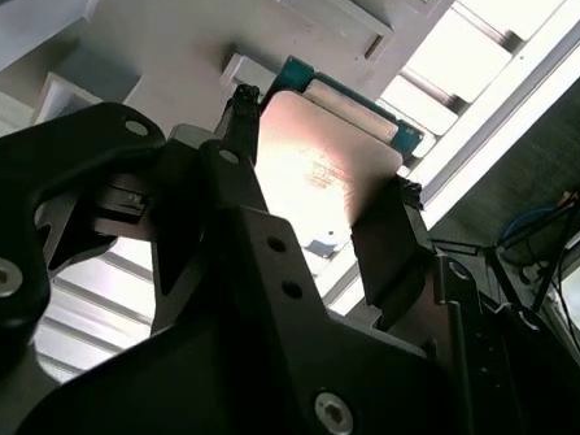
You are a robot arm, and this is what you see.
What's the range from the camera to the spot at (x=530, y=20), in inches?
9.7
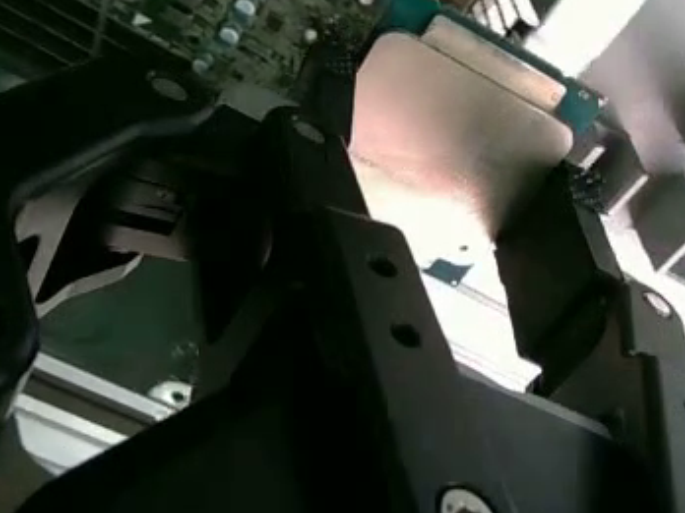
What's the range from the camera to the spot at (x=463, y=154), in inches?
5.7
